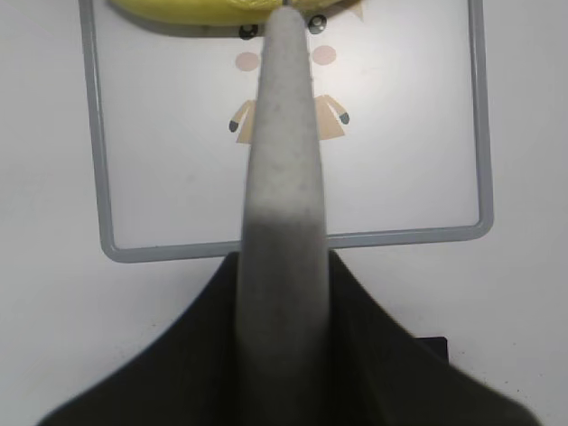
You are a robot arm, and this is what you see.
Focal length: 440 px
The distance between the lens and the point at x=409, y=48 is 24 cm.
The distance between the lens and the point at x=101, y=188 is 26 cm.
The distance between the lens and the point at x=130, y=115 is 25 cm.
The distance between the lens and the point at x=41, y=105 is 26 cm.
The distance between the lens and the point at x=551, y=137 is 24 cm.
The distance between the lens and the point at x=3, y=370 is 28 cm.
